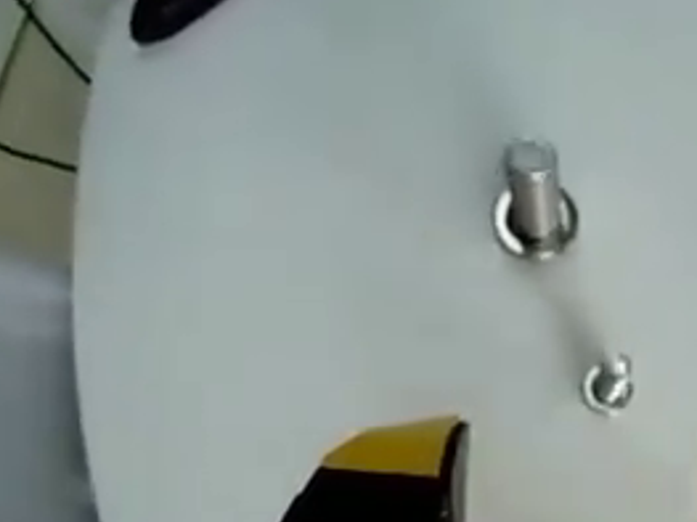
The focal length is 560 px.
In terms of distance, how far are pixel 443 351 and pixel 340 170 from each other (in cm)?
10.8

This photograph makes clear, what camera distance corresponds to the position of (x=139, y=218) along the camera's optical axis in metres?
0.327

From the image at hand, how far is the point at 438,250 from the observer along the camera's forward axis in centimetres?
25.3

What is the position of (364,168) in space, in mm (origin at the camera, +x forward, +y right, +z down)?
(283, 8, -46)

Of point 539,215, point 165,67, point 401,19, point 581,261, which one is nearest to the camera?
point 539,215

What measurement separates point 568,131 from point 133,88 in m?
0.304

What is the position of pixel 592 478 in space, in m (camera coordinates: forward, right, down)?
(0.195, 0.088, 0.088)

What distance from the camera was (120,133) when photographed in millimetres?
365

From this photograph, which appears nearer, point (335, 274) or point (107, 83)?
point (335, 274)

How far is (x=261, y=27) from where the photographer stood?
0.356 metres

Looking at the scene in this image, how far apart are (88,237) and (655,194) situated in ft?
1.086

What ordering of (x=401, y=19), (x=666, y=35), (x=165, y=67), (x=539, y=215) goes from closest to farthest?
(x=539, y=215) → (x=666, y=35) → (x=401, y=19) → (x=165, y=67)

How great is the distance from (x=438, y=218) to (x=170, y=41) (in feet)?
0.856

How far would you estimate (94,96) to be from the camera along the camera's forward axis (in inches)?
15.64

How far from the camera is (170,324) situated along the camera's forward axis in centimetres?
29.1

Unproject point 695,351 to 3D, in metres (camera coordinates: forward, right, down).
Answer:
(0.195, 0.137, 0.041)

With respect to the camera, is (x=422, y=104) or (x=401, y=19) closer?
(x=422, y=104)

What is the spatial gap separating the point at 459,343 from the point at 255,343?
9.8 cm

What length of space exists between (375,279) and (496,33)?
0.507 ft

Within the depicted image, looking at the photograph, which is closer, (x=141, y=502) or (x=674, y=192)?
(x=674, y=192)

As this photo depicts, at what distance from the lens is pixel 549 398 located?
212 mm

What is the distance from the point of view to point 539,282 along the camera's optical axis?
0.756 ft

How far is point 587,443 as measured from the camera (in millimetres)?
201
